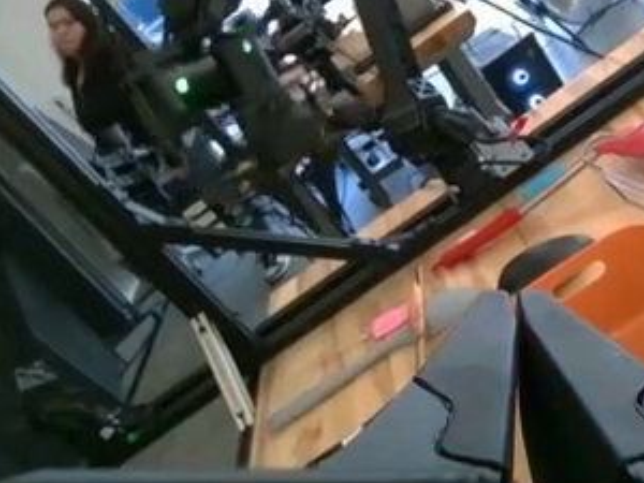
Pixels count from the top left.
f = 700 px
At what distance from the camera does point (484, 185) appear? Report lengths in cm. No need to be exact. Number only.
86
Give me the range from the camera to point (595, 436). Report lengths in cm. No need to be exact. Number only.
6
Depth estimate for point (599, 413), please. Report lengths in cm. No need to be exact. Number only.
6
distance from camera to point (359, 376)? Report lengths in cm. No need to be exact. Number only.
76
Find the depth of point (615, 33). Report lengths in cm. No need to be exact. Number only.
312
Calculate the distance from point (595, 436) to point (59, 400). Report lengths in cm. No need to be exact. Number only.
100
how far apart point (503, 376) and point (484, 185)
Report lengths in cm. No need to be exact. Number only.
81
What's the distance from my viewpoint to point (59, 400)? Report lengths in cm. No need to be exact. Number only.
98
